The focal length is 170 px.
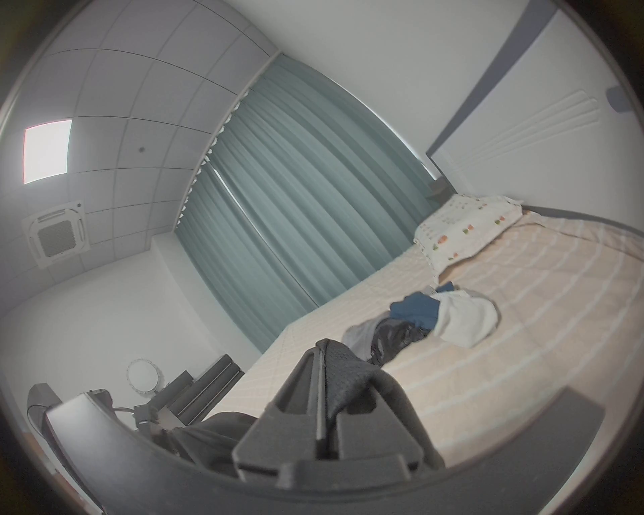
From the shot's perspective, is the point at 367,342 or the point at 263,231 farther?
the point at 263,231

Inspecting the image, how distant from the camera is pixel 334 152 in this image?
144.1 centimetres

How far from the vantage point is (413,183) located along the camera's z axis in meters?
1.301

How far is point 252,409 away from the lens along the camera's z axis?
63.2cm

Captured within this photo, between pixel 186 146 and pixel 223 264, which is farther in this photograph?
pixel 223 264

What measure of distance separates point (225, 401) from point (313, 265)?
1.434m

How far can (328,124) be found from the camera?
1.378 m

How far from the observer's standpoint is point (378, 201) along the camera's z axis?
1.444m

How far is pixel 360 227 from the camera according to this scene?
1556mm

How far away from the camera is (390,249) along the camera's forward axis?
4.972 ft

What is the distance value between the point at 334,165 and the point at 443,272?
132.5 cm

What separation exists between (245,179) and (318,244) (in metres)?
1.168

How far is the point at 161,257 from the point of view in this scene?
2.264m

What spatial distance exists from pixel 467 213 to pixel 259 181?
1.883 m

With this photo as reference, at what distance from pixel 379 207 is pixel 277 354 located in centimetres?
145.5

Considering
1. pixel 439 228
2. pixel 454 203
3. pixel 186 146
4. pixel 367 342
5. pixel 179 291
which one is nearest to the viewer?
pixel 367 342

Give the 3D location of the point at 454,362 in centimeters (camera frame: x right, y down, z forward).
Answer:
(28.9, 22.6, 28.3)

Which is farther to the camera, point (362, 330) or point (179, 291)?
point (179, 291)

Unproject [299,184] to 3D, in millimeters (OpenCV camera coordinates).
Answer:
(-219, -723, 1635)

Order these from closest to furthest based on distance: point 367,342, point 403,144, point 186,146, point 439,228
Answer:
point 367,342 → point 439,228 → point 403,144 → point 186,146

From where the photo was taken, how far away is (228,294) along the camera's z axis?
2492 mm

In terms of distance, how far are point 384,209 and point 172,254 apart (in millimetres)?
3316

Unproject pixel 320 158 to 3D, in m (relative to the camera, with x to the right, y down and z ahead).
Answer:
(-0.009, -0.931, 1.496)
